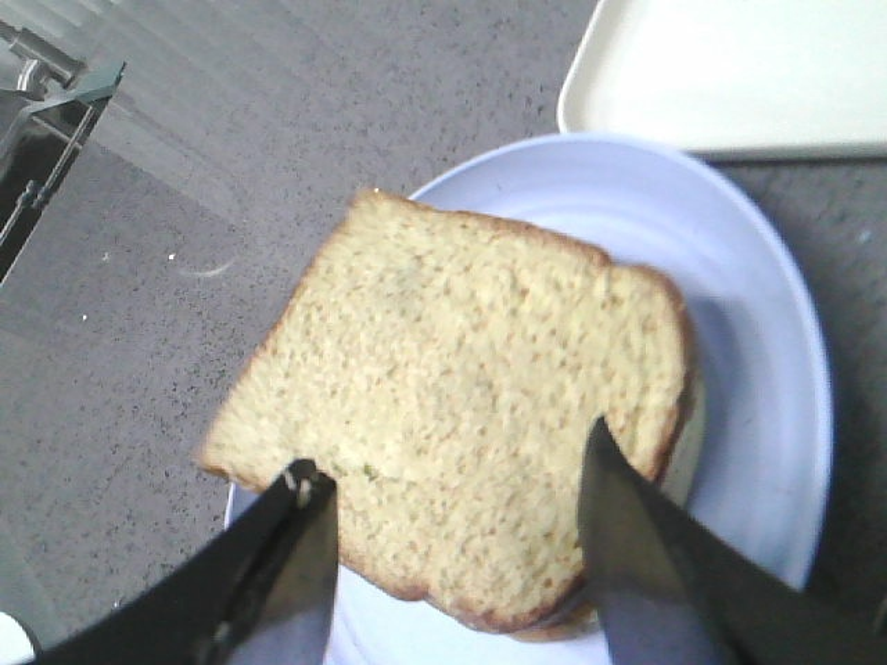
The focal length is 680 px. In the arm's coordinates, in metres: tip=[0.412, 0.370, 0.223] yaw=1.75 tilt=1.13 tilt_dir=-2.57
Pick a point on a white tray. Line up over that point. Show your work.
White tray: pixel (710, 76)
Going straight down, the gripper lands at: (692, 609)
Gap right in the image ≈ 0.050 m
Gap up in the image ≈ 0.171 m
Image right, in the arm's axes = (cos(yaw), sin(yaw)) = (cos(1.75), sin(1.75)) = (-0.178, 0.984)
Image up, in the arm's axes = (-sin(yaw), cos(yaw)) = (-0.984, -0.178)
Move = gap right × image right + gap up × image up = 0.050 × (-0.178, 0.984) + 0.171 × (-0.984, -0.178) = (-0.177, 0.019) m
New position = tip + move = (0.412, 0.370) + (-0.177, 0.019) = (0.235, 0.389) m
Length of the move = √((-0.177)² + 0.019²) = 0.178 m
Lined up before moving (within 0.02 m)? 0.178 ≥ 0.02, so no
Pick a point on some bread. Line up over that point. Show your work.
Bread: pixel (445, 356)
Going straight down, the gripper lands at: (692, 609)
Gap right in the image ≈ -0.037 m
Gap up in the image ≈ 0.067 m
Image right, in the arm's axes = (cos(yaw), sin(yaw)) = (cos(1.75), sin(1.75)) = (-0.178, 0.984)
Image up, in the arm's axes = (-sin(yaw), cos(yaw)) = (-0.984, -0.178)
Move = gap right × image right + gap up × image up = -0.037 × (-0.178, 0.984) + 0.067 × (-0.984, -0.178) = (-0.059, -0.048) m
New position = tip + move = (0.412, 0.370) + (-0.059, -0.048) = (0.353, 0.322) m
Length of the move = √((-0.059)² + (-0.048)²) = 0.076 m
Lined up before moving (within 0.02 m)? 0.076 ≥ 0.02, so no
